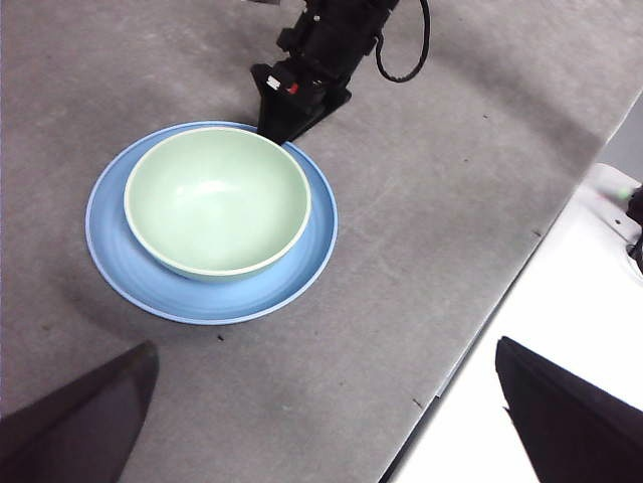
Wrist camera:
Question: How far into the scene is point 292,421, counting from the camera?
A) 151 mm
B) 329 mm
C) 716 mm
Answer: B

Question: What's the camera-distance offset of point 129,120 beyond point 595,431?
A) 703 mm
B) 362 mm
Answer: B

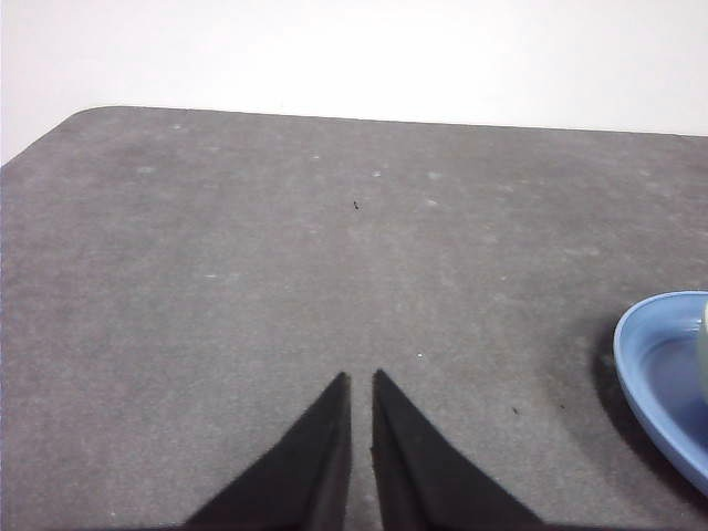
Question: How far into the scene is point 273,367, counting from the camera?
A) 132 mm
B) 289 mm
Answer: B

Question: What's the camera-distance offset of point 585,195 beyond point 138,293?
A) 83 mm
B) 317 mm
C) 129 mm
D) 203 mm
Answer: D

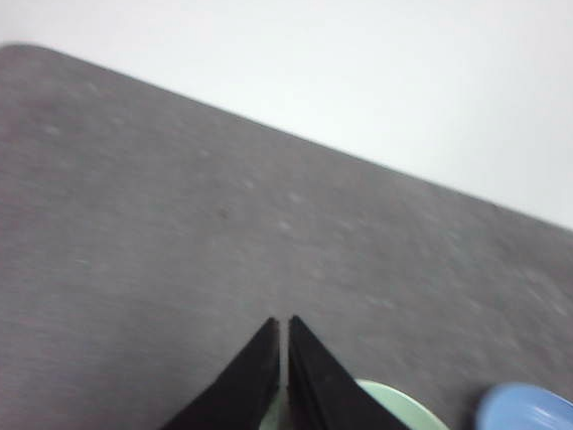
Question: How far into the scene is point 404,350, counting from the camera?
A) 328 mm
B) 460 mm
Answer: B

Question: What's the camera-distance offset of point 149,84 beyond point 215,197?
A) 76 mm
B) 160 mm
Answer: B

